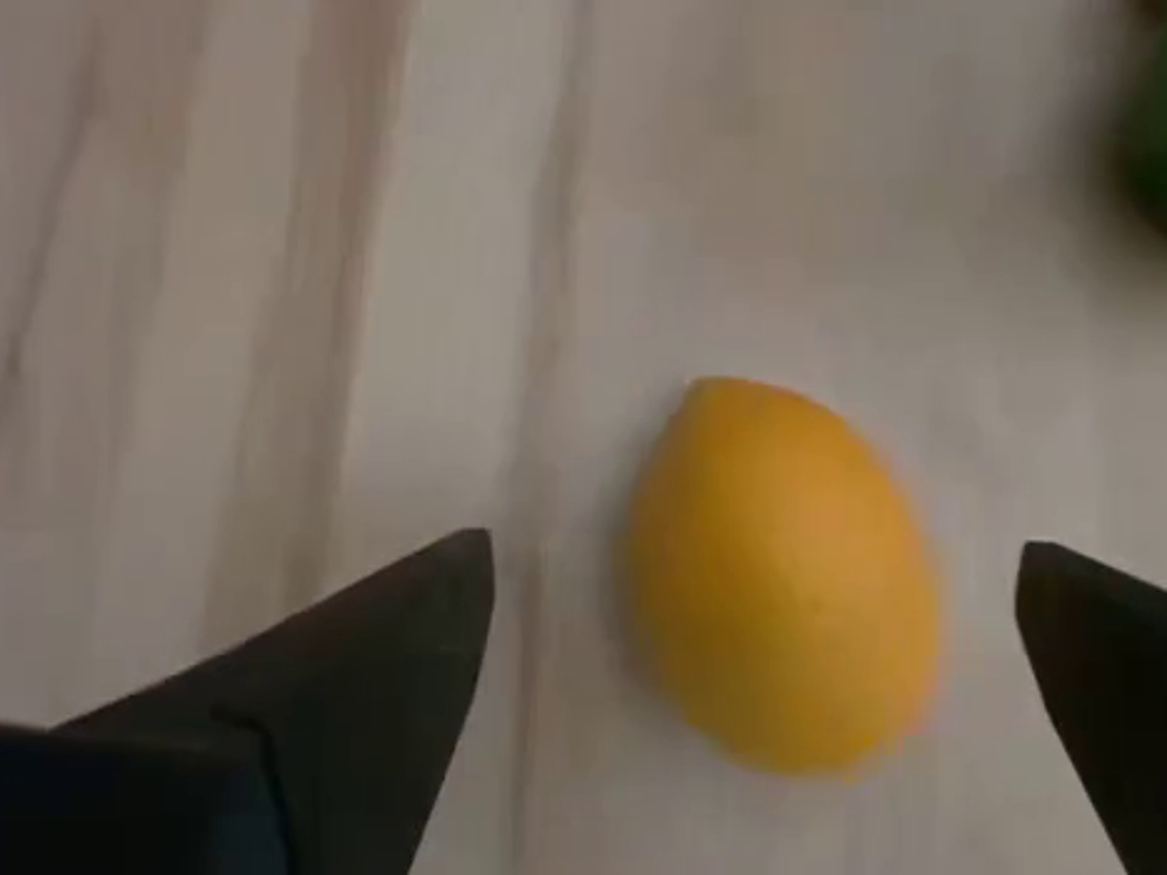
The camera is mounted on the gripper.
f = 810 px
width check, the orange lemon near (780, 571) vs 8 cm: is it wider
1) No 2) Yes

1

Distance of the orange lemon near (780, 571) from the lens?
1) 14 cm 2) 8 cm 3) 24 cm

1

